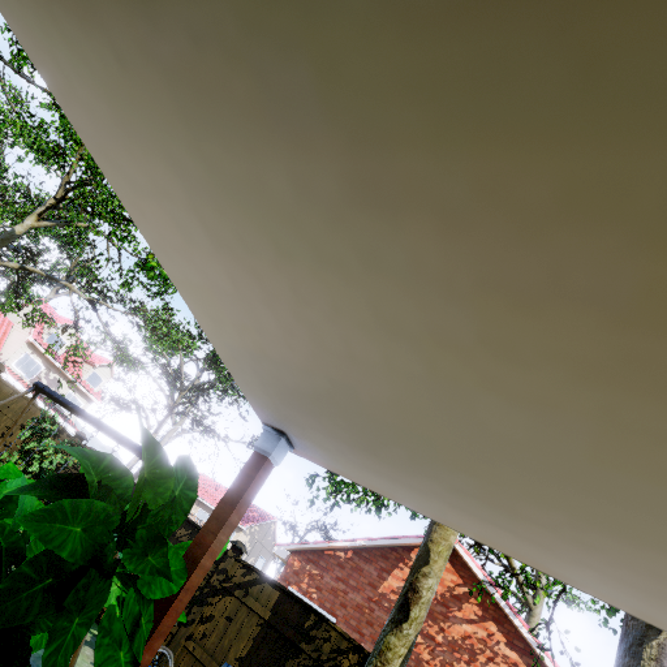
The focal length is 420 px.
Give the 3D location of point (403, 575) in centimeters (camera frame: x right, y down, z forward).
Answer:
(230, 819, 1503)

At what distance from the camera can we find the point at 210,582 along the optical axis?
7.83 metres

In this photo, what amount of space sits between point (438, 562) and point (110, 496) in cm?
520

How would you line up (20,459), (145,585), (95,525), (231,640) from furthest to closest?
(20,459)
(231,640)
(145,585)
(95,525)

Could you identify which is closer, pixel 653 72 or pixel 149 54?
pixel 653 72

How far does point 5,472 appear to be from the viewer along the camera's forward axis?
2314 millimetres

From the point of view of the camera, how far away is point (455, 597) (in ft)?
47.0

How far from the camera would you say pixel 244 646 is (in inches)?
281

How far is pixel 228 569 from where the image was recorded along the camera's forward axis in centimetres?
795

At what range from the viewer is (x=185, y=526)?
8743 millimetres

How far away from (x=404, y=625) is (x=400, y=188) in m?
6.01

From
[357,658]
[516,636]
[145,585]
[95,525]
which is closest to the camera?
[95,525]

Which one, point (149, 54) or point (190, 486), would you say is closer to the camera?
point (149, 54)

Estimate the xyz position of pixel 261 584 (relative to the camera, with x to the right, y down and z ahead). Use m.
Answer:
(-1.34, 4.49, 7.72)

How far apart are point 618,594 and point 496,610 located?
47.2ft

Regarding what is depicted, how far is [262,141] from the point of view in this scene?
111 centimetres

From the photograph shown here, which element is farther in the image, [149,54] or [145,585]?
[145,585]

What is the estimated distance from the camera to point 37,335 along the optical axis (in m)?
29.5

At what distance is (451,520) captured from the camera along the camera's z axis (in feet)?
8.08

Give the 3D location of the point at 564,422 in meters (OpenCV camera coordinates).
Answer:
(0.70, 0.27, 1.37)

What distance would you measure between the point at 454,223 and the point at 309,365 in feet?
3.60

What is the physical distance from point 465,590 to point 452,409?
1549 centimetres

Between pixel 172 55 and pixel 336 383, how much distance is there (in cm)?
140
